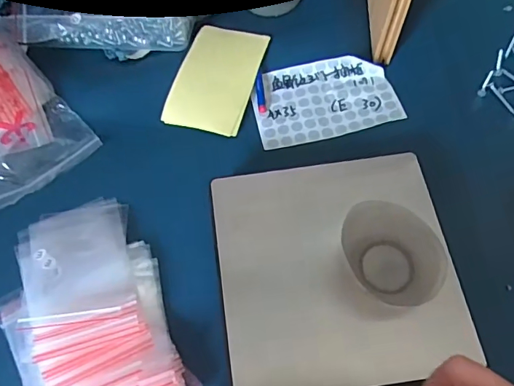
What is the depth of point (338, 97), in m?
0.41
